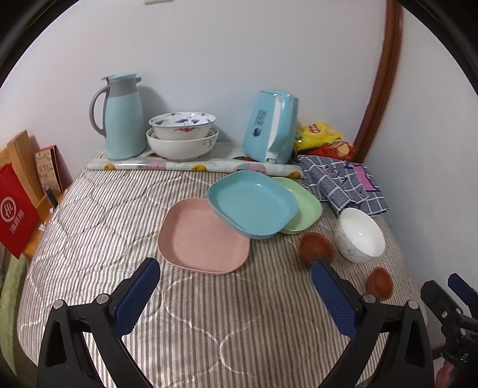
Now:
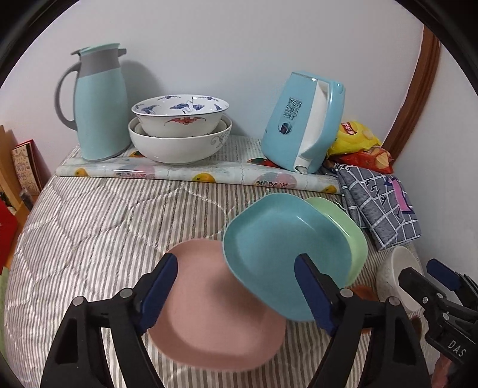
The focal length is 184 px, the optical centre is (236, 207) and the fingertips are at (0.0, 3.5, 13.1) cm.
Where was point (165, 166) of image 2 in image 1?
[172, 162]
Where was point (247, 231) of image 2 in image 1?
[224, 193]
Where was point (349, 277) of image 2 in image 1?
[302, 225]
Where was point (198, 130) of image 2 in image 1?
[194, 136]
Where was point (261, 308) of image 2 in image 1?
[235, 237]
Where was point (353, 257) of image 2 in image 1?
[306, 214]
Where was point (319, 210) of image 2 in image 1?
[276, 181]
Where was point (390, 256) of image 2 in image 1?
[340, 213]
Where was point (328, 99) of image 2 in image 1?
[281, 107]
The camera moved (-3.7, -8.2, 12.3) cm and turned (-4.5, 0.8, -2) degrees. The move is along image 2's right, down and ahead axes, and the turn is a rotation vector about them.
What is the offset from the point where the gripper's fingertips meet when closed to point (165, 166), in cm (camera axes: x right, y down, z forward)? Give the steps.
In image 1: (172, 162)
Lens distortion: too large to triangulate
Depth by eye ≈ 28.6 cm
Right of the camera ≈ -11.8 cm
Down from the camera ≈ -6.7 cm
From the fingertips = (right, down, depth) − fingertips = (-11.8, -6.7, 28.6) − (0.0, 3.5, 13.1) = (-11.8, -10.2, 15.5) cm
Would the fingertips close on that exact spot? no
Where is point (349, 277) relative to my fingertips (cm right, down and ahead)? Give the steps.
In image 1: (302, 225)
Lens distortion: too large to triangulate
Depth by eye ≈ 21.1 cm
Right of the camera ≈ 16.1 cm
Down from the camera ≈ 9.9 cm
From the fingertips = (right, down, depth) − fingertips = (16.1, 9.9, 21.1) − (0.0, 3.5, 13.1) = (16.1, 6.4, 8.0) cm
Would the fingertips close on that exact spot? no
